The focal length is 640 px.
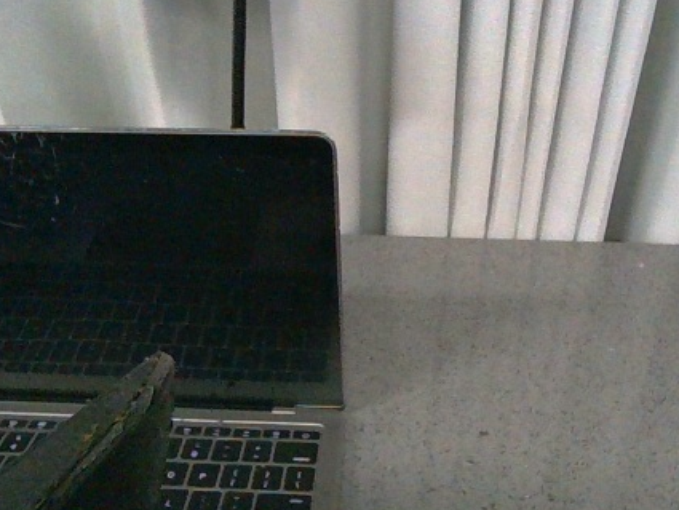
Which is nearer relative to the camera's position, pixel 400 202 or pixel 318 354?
pixel 318 354

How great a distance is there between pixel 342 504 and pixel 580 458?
6.04 inches

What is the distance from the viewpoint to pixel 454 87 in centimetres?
53.1

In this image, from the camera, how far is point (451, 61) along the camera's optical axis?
51.6 cm

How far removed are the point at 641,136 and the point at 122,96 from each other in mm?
497

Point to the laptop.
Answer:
[103,270]

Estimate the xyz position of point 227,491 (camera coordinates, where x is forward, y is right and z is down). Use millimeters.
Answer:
(382, -65, 139)

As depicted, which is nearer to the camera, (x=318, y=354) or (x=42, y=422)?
(x=318, y=354)

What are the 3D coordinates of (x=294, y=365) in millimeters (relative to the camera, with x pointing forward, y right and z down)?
(405, -28, 69)

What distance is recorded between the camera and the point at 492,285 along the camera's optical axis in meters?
0.557

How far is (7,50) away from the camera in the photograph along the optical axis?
0.558 m

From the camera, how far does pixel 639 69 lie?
1.675 feet

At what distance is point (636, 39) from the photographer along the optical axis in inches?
19.35

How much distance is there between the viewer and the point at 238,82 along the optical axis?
0.484 m

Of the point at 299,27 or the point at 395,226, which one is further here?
the point at 395,226

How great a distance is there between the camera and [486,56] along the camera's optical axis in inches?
20.12

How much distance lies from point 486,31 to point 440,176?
14.2 cm

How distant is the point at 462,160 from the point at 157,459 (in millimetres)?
515
